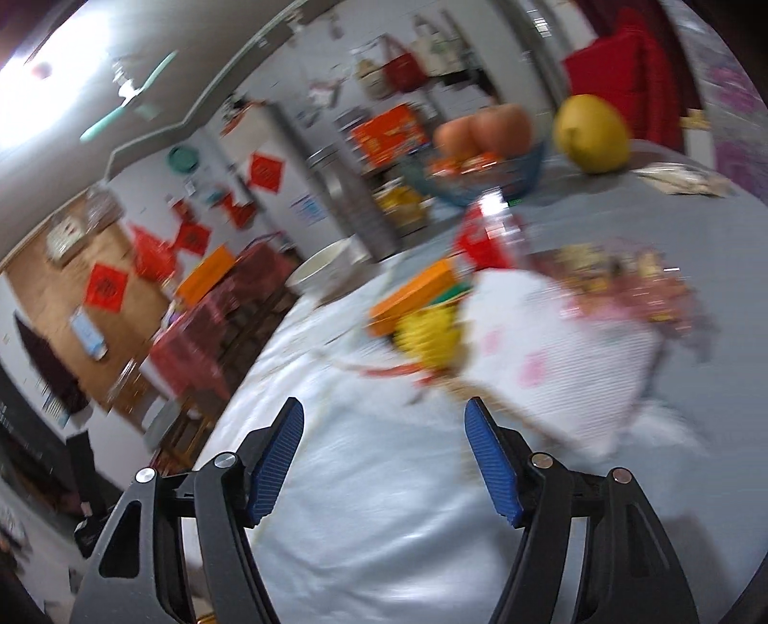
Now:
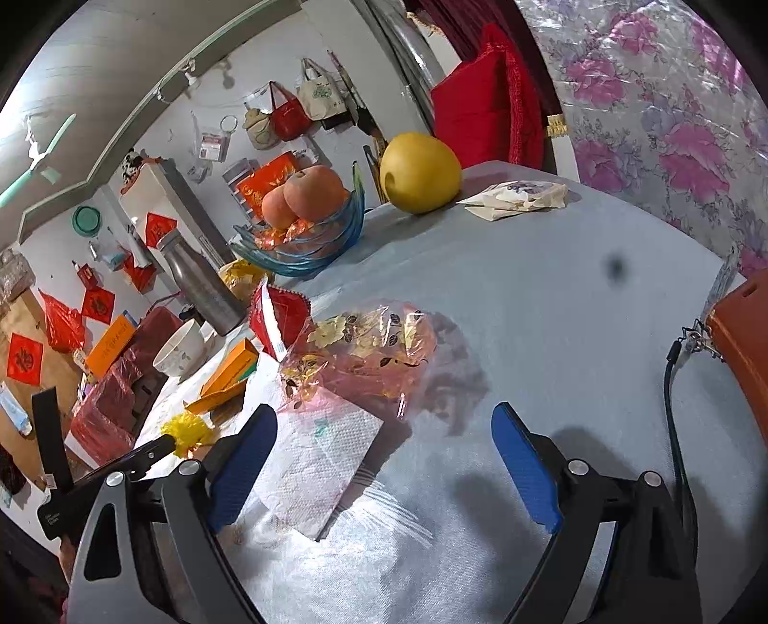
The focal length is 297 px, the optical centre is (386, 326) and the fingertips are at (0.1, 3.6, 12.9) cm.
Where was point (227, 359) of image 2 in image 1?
[420, 280]
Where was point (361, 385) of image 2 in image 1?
[639, 305]
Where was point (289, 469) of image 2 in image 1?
[582, 380]
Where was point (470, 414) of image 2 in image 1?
[713, 348]
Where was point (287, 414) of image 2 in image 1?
[571, 324]
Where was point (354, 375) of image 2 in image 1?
[630, 296]
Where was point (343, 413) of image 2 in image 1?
[635, 326]
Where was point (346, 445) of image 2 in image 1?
[638, 357]
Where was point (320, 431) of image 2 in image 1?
[613, 341]
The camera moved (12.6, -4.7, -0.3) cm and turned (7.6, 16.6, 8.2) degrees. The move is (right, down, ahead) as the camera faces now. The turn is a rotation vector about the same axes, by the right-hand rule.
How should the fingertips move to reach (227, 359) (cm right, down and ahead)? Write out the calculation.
In image 1: (420, 280)
Lens distortion: too large to triangulate
Depth by eye ≈ 29.5 cm
Right of the camera ≈ -17.7 cm
Down from the camera ≈ 3.7 cm
From the fingertips = (right, down, depth) - fingertips = (-17.7, 3.7, 29.5) - (0.1, 3.6, 12.9) = (-17.8, 0.1, 16.6) cm
Would closing now pinch that exact spot? no
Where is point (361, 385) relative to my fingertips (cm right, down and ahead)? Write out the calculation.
In image 1: (639, 305)
Lens distortion: too large to triangulate
Depth by eye ≈ 17.4 cm
Right of the camera = (x - centre x) * depth / focal length = (361 - 386) * 17.4 / 297 = -1.5 cm
Down from the camera = (y - centre y) * depth / focal length = (385 - 326) * 17.4 / 297 = 3.5 cm
From the fingertips = (right, down, depth) - fingertips = (-1.5, 3.5, 17.4) - (0.1, 3.6, 12.9) = (-1.6, -0.1, 4.5) cm
Would closing now pinch that exact spot? no
